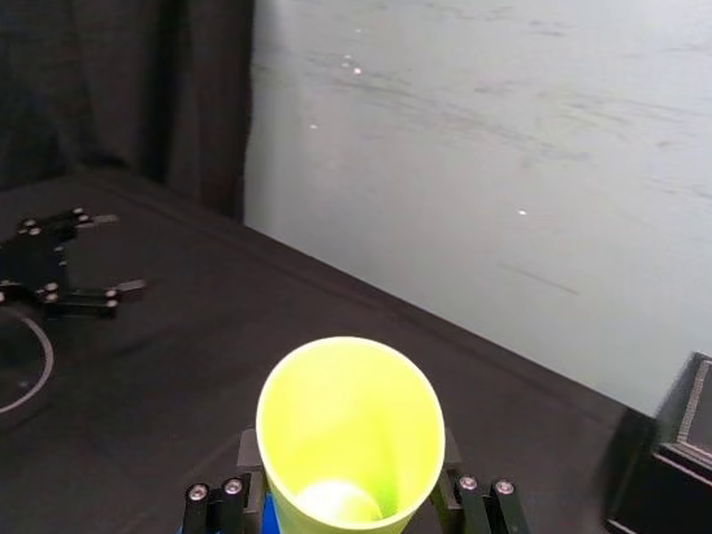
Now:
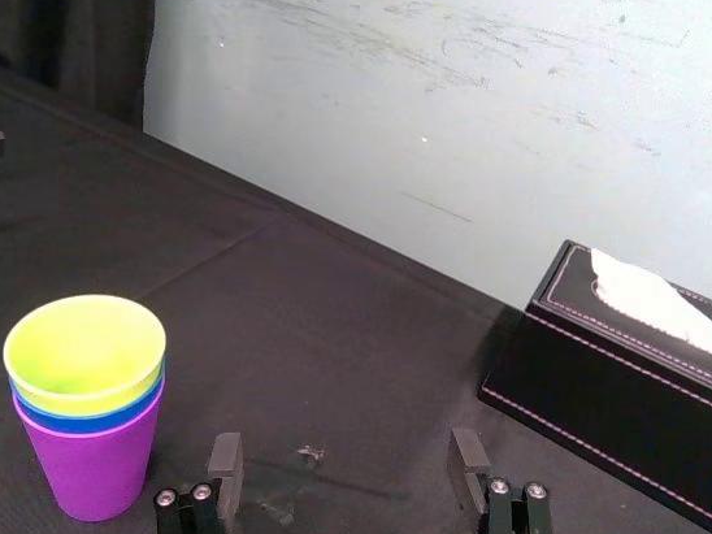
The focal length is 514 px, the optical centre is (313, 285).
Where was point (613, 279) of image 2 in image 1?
out of view
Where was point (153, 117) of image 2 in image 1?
[251, 199]
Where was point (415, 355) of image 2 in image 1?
[533, 476]
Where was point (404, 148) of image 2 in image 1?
[501, 221]
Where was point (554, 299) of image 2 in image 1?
[690, 441]
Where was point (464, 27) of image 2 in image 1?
[560, 104]
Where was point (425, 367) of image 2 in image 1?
[545, 490]
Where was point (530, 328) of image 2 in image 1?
[664, 470]
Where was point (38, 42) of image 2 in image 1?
[151, 143]
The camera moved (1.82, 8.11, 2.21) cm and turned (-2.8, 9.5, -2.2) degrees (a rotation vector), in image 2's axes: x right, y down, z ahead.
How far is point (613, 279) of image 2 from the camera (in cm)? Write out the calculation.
Same point in image 1: out of view, so can't triangulate
Estimated depth ≈ 35.3 cm
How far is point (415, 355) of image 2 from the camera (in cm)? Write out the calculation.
Same point in image 1: (533, 476)
Lens distortion: small
Without the rotation = (533, 476) rotated by (2.8, -9.5, 2.2) degrees = (429, 445)
Parallax in y = 445 - 355 = 90 px
Pixels from centre = 445 - 285 = 160 px
Depth = (focal length × move down - pixels from centre × move ahead) / parallax = (514 × 8.11 - 160 × 2.21) / 90 = (4168.54 - 353.6) / 90 = 3814.94 / 90 = 42.4 cm
